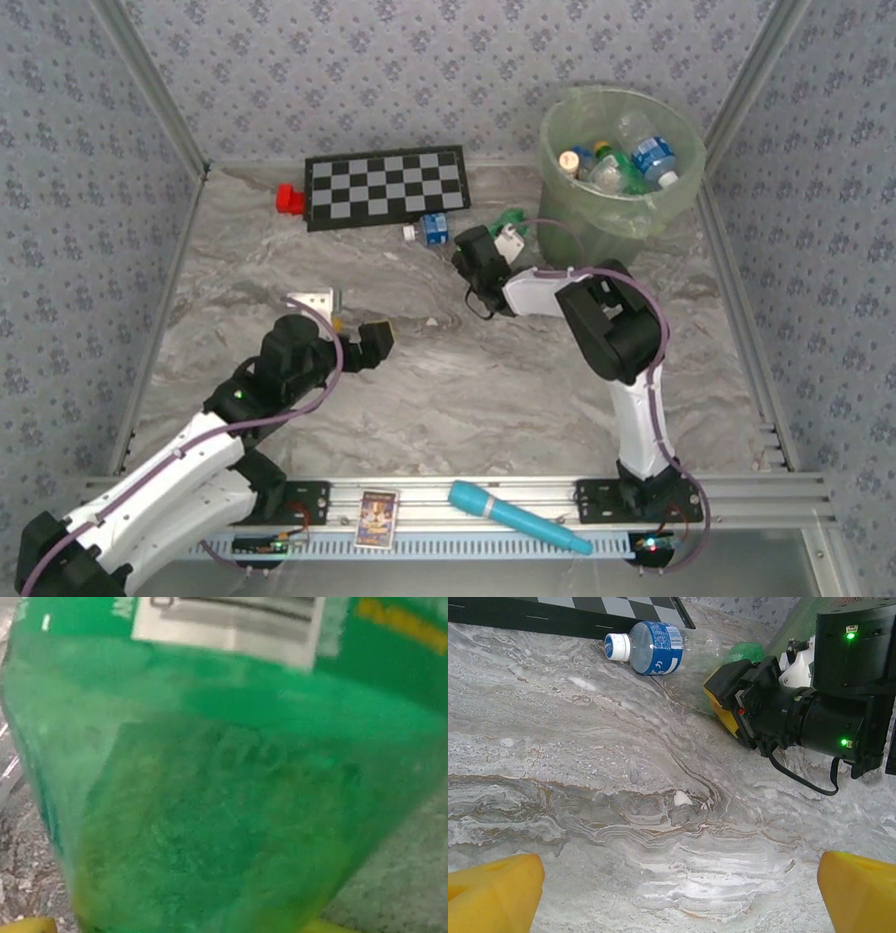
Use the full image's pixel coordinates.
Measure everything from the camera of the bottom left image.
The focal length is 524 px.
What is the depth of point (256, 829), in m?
0.061
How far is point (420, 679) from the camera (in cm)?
6.0
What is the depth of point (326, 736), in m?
0.057
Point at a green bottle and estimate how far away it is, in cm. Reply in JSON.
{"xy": [245, 755], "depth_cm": 5.7}
